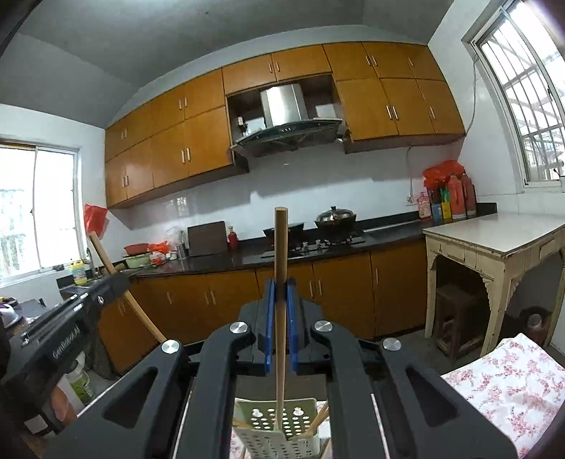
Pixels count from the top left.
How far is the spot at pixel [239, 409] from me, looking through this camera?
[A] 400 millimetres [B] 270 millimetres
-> B
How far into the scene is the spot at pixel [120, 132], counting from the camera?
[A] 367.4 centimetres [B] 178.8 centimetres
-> B
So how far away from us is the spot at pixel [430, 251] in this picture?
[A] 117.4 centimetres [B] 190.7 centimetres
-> A
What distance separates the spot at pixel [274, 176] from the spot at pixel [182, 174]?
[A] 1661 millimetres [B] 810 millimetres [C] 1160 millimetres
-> B
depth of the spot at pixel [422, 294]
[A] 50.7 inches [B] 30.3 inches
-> A
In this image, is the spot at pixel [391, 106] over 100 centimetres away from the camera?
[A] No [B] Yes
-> B
